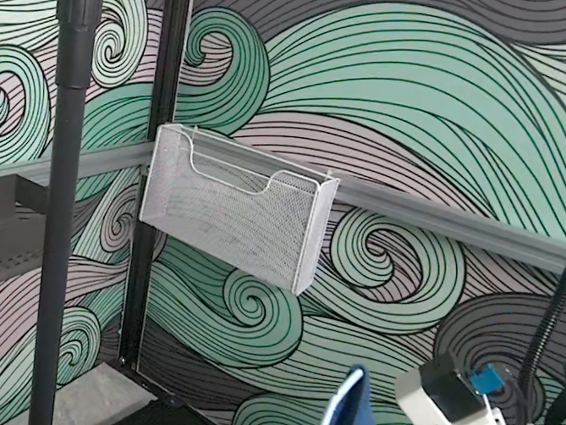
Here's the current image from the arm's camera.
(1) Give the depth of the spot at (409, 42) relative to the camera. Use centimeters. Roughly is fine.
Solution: 79 cm
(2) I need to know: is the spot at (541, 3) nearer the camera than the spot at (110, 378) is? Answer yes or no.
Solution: Yes
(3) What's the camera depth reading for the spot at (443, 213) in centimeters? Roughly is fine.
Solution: 80 cm
